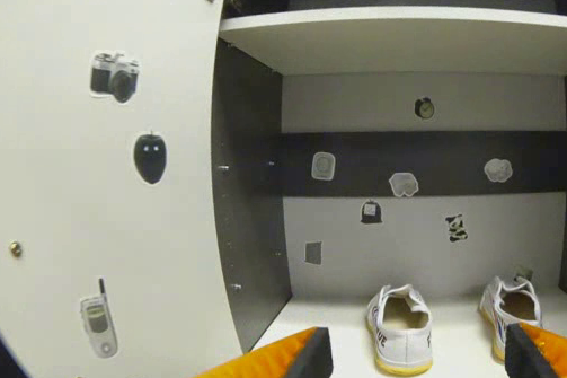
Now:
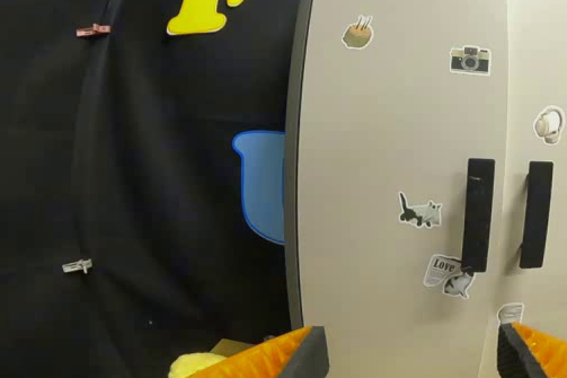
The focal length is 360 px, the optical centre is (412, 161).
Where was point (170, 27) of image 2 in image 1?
hidden
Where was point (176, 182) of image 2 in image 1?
hidden
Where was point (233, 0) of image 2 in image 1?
hidden
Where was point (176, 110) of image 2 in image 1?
hidden
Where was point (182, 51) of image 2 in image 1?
hidden
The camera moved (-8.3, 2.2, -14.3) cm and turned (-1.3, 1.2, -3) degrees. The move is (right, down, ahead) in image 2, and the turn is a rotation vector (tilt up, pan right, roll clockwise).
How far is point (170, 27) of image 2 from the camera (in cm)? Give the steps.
In image 1: hidden, so can't triangulate
Depth ~ 78.1 cm
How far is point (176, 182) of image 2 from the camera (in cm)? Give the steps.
In image 1: hidden, so can't triangulate
Depth ~ 78.5 cm
